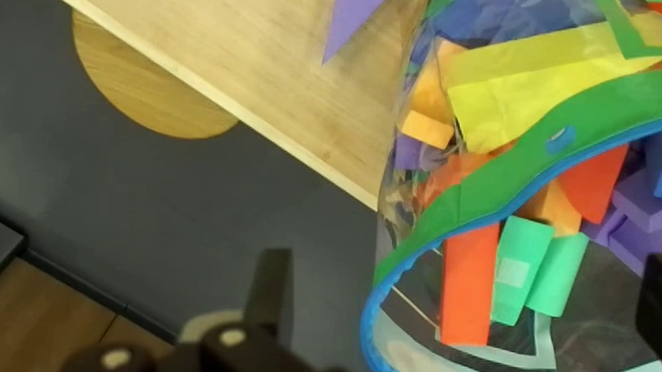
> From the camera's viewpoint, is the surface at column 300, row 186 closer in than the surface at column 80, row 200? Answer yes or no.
Yes.
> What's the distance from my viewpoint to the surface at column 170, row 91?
3.7 ft from the camera.
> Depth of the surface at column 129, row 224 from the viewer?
8.2 ft, roughly.
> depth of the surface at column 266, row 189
Its depth is about 7.2 ft.
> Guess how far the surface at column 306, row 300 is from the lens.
8.3 ft or so.
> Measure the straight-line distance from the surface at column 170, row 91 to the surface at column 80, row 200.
About 5.0 ft apart.
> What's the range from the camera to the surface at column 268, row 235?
I'd estimate 7.7 ft.
